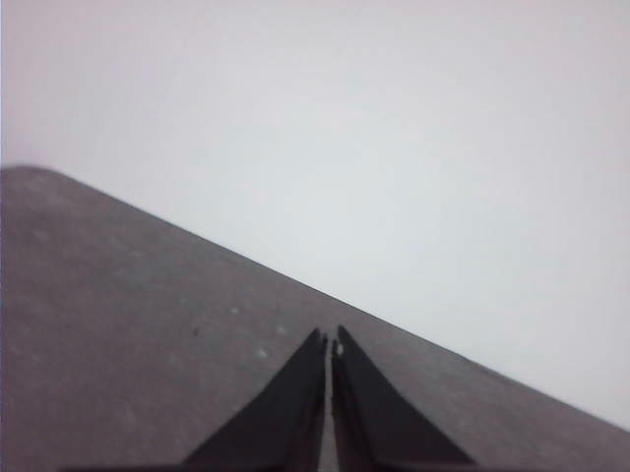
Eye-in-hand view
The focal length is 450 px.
camera-to-spot at (104,236) distance: 58.3 centimeters
the spot at (53,223) depth from viewpoint: 54.7 centimeters
the spot at (606,143) distance from viewpoint: 66.9 centimeters
